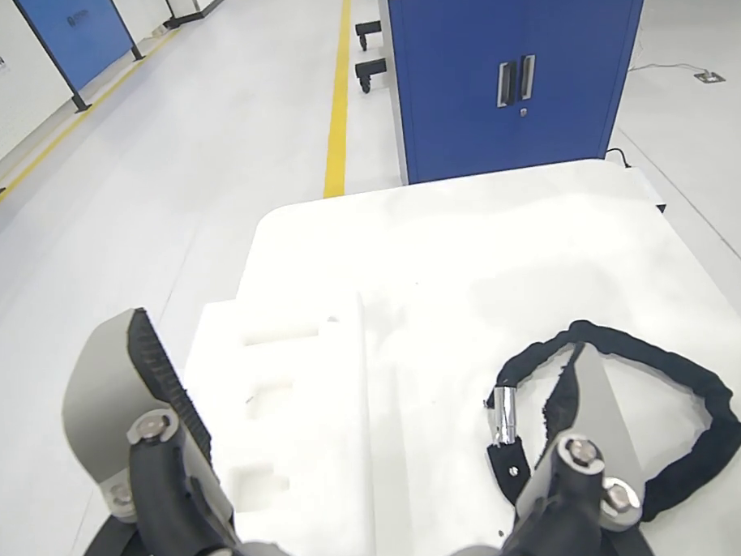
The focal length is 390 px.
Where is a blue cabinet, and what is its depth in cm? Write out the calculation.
Pixel: (511, 51)
Endpoints: (389, 65), (636, 29)
Span in pixels = sqrt((636 - 389)^2 + (65 - 29)^2) = 250 px
Actual span ≈ 63.7 cm
Distance from the camera = focal length * actual span / span in pixels = 390 * 63.7 / 250 = 99.4 cm
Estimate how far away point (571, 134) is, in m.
1.123
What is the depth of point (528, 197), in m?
0.581
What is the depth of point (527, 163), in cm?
119.2
